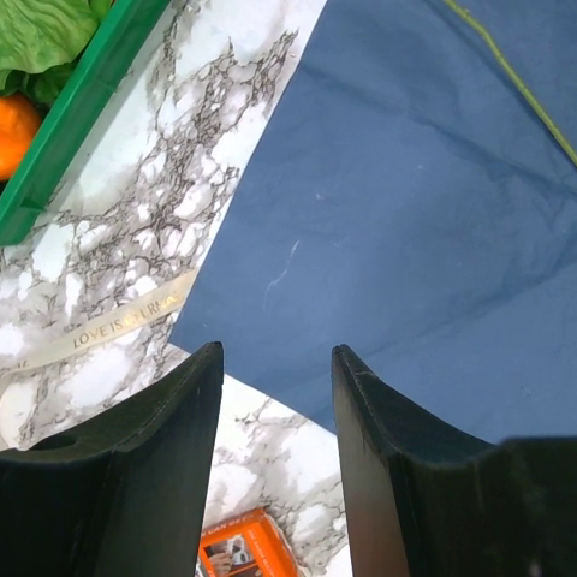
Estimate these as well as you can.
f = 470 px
- How should I move, left or right, to get my gripper in line with the cream ribbon at x=165, y=299?
(A) left
(B) right
- (A) left
- If the end effector travels 12 centimetres straight along where it's pointed, does it stop short of the cream ribbon at x=165, y=299?
(A) No
(B) Yes
- (B) Yes
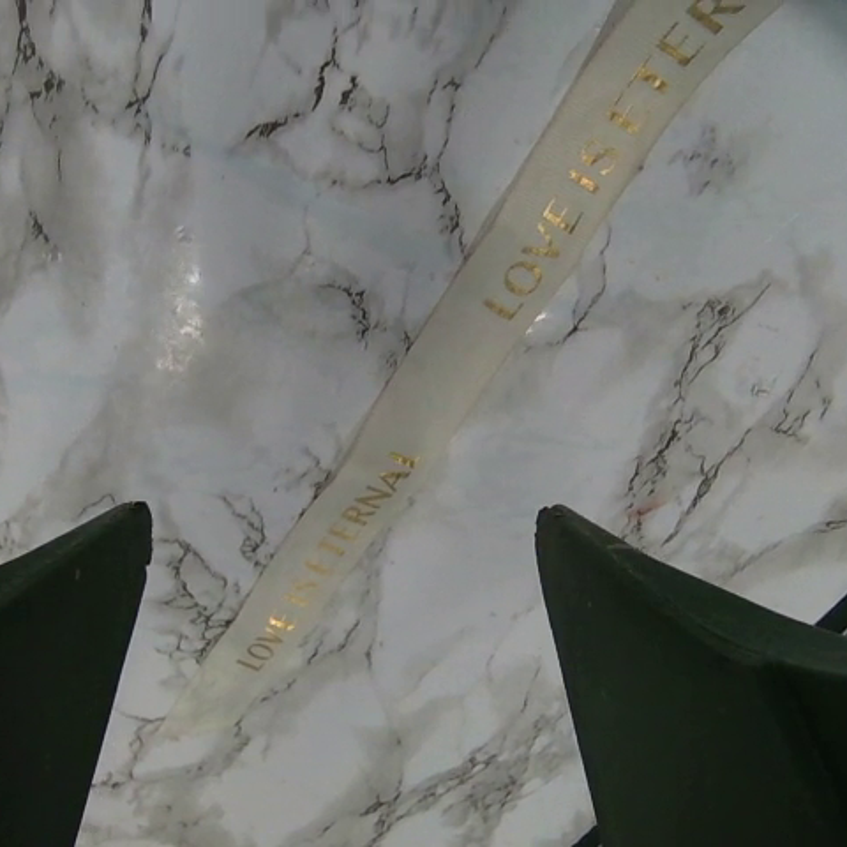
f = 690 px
- How should I move, left or right, to get my gripper in line with the cream ribbon at x=666, y=44?
(A) right
(B) left
- (A) right
- If the end effector travels 6.2 centimetres straight along where it's pointed, does it stop short of the cream ribbon at x=666, y=44?
(A) No
(B) Yes
- (B) Yes
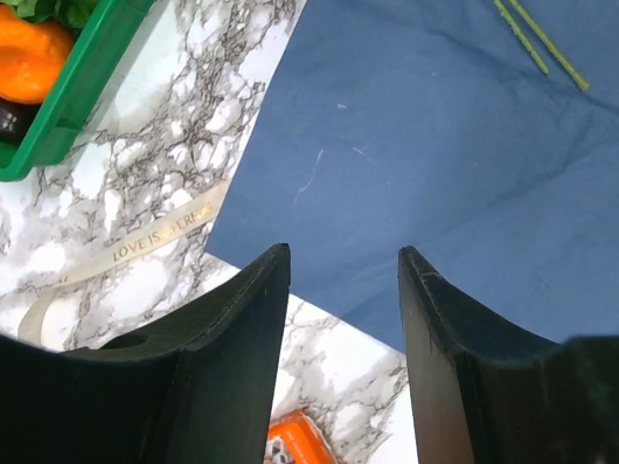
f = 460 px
- How should I move, left or right, to get my gripper in line with the orange packet at x=294, y=449?
(A) right
(B) left
- (B) left
- If the end effector travels 50 centimetres straight along where it's pointed, does it stop short of the cream ribbon at x=201, y=209?
(A) No
(B) Yes
- (A) No
